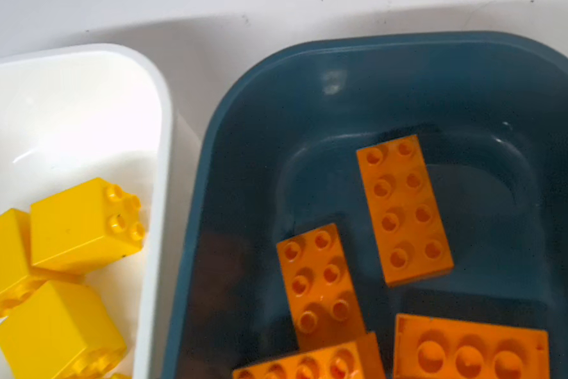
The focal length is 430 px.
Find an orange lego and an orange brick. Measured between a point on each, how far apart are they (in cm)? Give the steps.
Orange lego: pixel (473, 366), depth ~ 18.5 cm
Orange brick: pixel (413, 245), depth ~ 20.0 cm
Difference across the image ~ 5.1 cm
Depth difference = 20.0 - 18.5 = 1.5 cm
Total distance = sqrt(difference across the image**2 + depth difference**2) = sqrt(5.1**2 + 1.5**2) = 5.3 cm
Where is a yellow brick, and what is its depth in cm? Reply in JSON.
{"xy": [59, 336], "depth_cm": 19.8}
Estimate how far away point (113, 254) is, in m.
0.23
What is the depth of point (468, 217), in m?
0.22
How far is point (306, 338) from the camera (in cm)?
20.1
